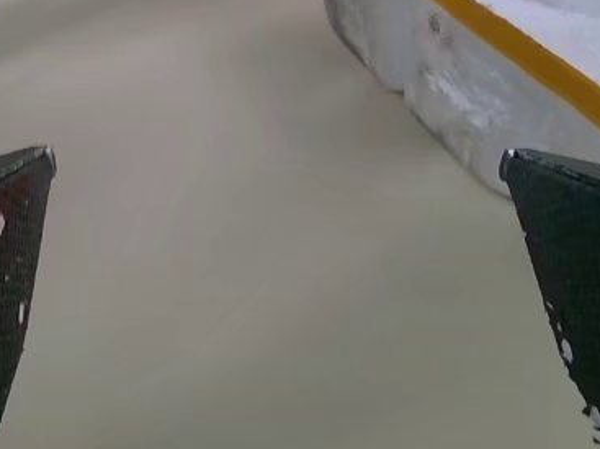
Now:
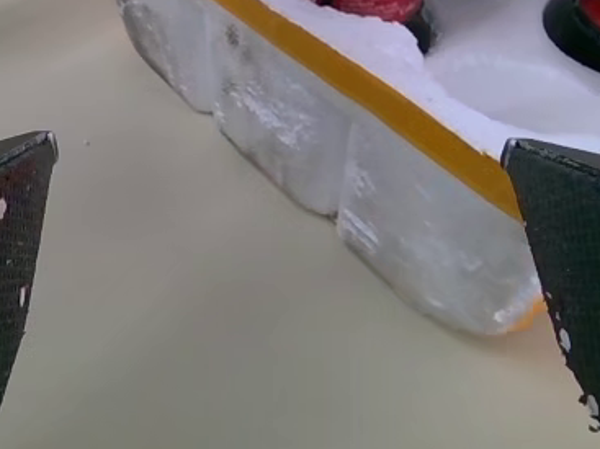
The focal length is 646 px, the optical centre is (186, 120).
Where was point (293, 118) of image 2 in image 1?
[487, 102]
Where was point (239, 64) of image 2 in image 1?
[438, 49]
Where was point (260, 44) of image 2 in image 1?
[462, 33]
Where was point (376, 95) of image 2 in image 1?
[576, 86]
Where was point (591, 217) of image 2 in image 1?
on the gripper
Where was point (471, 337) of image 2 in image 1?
out of view
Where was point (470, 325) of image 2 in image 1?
out of view
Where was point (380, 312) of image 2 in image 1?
hidden
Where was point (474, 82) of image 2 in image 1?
out of view
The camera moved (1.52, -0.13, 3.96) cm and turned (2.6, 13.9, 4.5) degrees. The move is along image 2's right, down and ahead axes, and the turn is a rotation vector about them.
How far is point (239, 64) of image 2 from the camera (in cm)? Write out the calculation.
Match in image 1: (438, 49)
Lens distortion: small
Without the rotation = (438, 49) rotated by (-2.6, -13.9, -4.5) degrees = (265, 70)
Shift in x = 265 - 239 = 26 px
Pixels from centre = 265 - 186 = 79 px
Depth = (focal length × move right - pixels from centre × move ahead) / shift = (646 × 1.52 - 79 × 3.96) / 26 = (981.92 - 312.84) / 26 = 669.08 / 26 = 25.7 cm
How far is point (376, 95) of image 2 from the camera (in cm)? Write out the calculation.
Match in image 1: (576, 86)
Lens distortion: small
Without the rotation = (576, 86) rotated by (-2.6, -13.9, -4.5) degrees = (384, 96)
Shift in x = 384 - 376 = 8 px, too small to triangulate
Depth ≈ 18.8 cm
